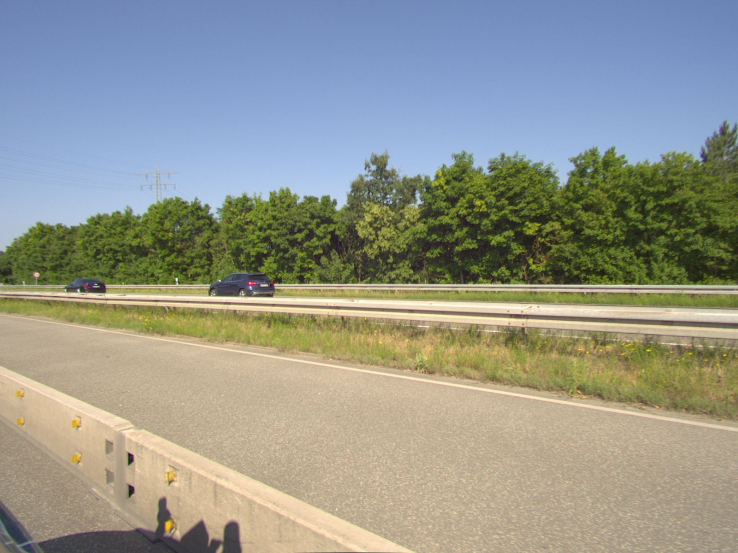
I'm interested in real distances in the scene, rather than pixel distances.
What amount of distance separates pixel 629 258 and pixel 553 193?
5.35m

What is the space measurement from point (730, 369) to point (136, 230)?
173 feet

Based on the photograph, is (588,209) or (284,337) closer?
(284,337)

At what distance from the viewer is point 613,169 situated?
24.6 meters

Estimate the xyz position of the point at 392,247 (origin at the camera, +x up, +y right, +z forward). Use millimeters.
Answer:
(1870, 1508, 30121)

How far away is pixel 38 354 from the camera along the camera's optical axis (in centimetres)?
900

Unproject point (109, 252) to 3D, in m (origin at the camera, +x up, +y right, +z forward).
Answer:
(2.90, -31.92, 55.37)

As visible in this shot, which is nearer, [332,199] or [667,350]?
[667,350]

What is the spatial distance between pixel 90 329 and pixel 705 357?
47.8 ft

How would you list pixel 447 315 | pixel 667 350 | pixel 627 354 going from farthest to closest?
pixel 447 315, pixel 627 354, pixel 667 350

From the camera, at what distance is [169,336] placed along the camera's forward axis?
11.6 m

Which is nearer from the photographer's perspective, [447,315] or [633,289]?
[447,315]

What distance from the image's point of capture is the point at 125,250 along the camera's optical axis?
53198 millimetres

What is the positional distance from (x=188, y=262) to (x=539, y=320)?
161ft

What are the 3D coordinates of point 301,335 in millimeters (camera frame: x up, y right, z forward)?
(-1170, -1382, 9420)

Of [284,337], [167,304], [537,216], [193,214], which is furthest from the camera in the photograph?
[193,214]

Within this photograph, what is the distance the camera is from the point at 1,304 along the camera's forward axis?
2536cm

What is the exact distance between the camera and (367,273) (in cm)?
3263

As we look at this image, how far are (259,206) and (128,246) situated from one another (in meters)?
22.6

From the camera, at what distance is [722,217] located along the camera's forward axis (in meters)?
20.3

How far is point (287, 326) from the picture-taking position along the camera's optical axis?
10.7 m

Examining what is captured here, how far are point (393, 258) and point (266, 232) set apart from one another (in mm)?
12132

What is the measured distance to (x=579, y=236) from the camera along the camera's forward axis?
79.1 ft
